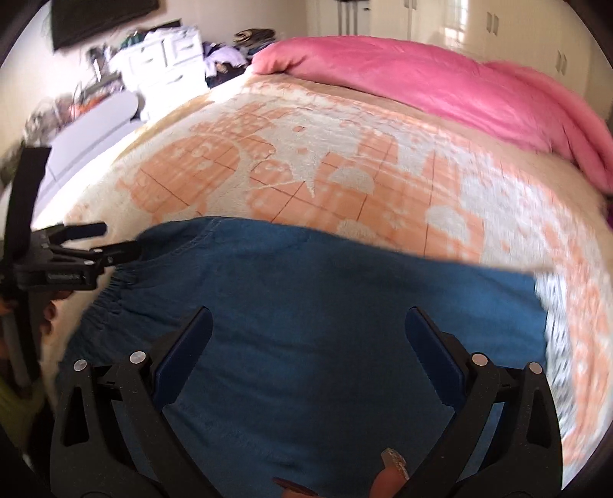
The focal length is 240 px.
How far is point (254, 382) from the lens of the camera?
0.446ft

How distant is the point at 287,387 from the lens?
0.442 feet

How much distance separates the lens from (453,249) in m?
0.21

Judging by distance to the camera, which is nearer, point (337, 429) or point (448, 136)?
point (337, 429)

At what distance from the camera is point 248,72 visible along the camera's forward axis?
73.2cm

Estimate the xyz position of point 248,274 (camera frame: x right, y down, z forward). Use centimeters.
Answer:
(-4.6, 2.4, 18.3)

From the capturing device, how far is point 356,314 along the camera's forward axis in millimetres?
167

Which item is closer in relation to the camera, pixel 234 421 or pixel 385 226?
pixel 234 421

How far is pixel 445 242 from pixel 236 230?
0.21m

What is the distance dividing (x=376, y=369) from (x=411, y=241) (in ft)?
0.43

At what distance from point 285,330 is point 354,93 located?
615 mm

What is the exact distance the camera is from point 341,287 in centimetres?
18.0

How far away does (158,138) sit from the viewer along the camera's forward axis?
1.318 ft

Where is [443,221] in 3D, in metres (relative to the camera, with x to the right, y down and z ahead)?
(0.157, -0.026, 0.236)

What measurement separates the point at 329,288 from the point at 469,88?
639 mm

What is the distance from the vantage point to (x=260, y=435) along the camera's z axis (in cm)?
11.3

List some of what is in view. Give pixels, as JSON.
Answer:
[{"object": "white lace hem", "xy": [552, 330]}]

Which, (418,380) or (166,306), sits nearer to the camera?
(418,380)
